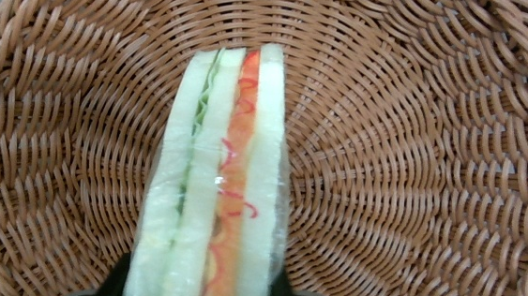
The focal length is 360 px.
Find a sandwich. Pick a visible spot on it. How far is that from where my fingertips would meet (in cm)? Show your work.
Where the fingertips would meet: pixel (203, 270), depth ≈ 16.3 cm
Sandwich: pixel (209, 233), depth ≈ 12.8 cm
Forward = object depth − fingertip depth = 12.8 − 16.3 = -3.5 cm
Right of the fingertips ≈ 0.5 cm
Down from the fingertips ≈ -2.4 cm
Straight-line distance = √(forward² + right² + down²) = √((-3.5)² + 0.5² + (-2.4)²) = 4.3 cm
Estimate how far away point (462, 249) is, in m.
0.199
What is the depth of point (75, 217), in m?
0.224
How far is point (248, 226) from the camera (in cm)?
13.1
